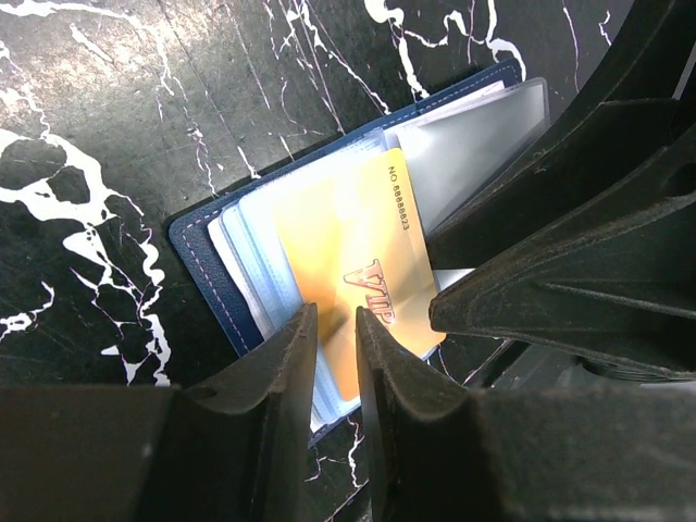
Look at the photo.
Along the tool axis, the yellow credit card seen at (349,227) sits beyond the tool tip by 1 in.
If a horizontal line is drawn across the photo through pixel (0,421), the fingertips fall above it.
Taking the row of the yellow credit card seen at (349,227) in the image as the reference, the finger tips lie below it.
